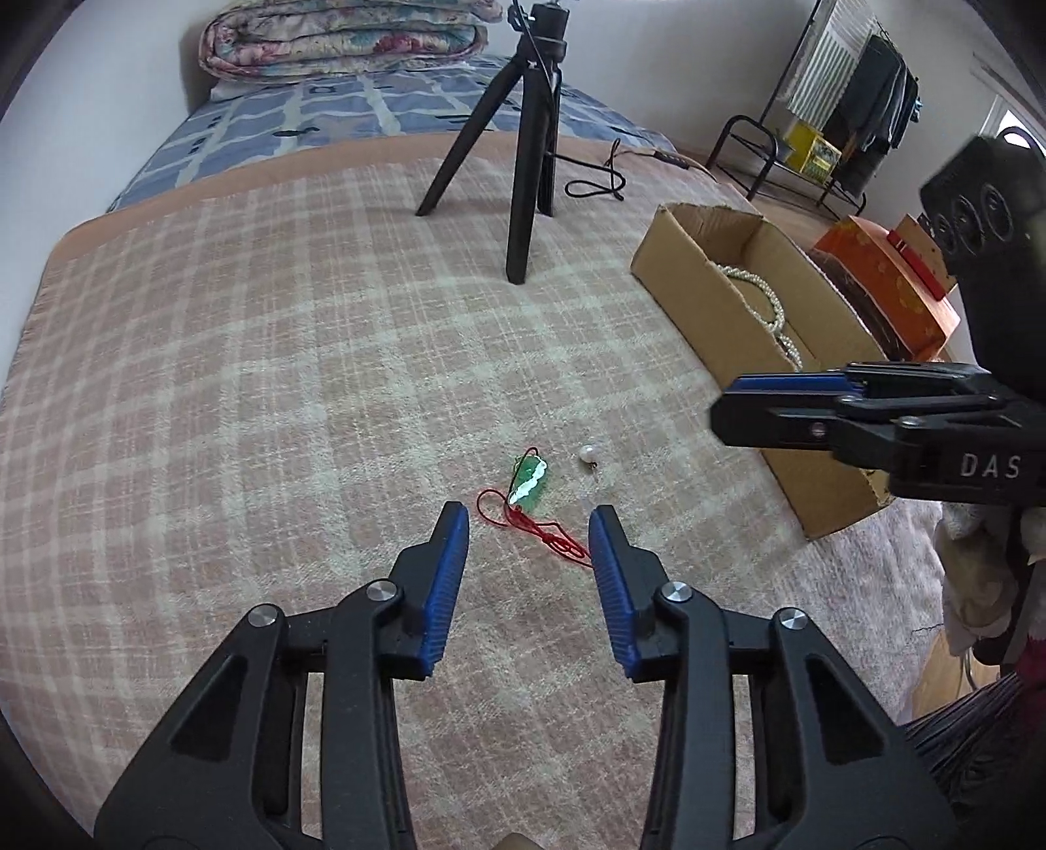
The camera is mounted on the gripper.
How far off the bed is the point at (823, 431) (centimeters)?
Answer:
11.3 cm
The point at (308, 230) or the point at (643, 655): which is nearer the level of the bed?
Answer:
the point at (308, 230)
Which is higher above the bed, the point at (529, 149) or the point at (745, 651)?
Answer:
the point at (745, 651)
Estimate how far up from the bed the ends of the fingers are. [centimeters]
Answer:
5.0 cm
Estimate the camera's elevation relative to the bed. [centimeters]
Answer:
17.6 cm
